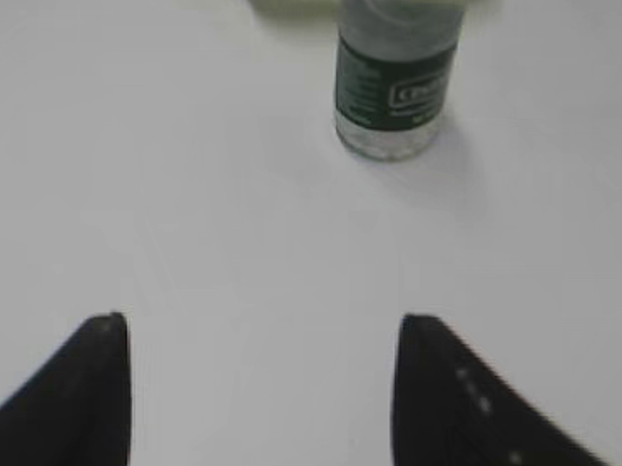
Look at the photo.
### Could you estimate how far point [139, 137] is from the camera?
about 44.7 centimetres

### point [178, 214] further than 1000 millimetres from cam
no

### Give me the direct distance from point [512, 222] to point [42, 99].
about 26.8 centimetres

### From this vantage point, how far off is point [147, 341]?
about 37.7 centimetres

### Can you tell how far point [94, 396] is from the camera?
about 9.7 centimetres

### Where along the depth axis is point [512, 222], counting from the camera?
about 42.5 centimetres

